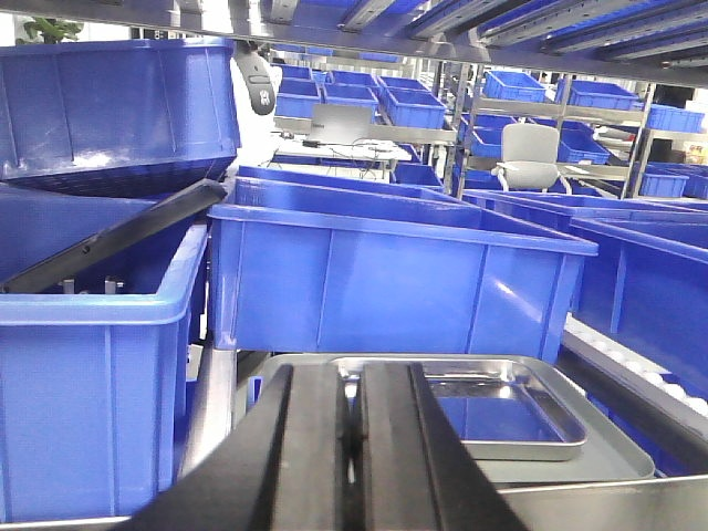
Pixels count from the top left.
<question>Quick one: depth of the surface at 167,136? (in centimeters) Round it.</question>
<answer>83 centimeters</answer>
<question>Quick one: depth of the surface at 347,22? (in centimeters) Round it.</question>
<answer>109 centimeters</answer>
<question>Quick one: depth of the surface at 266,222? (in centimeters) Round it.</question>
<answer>63 centimeters</answer>
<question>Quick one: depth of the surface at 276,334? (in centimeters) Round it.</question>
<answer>66 centimeters</answer>
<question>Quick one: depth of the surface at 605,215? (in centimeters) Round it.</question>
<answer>97 centimeters</answer>
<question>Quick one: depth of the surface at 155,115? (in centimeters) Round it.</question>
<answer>82 centimeters</answer>
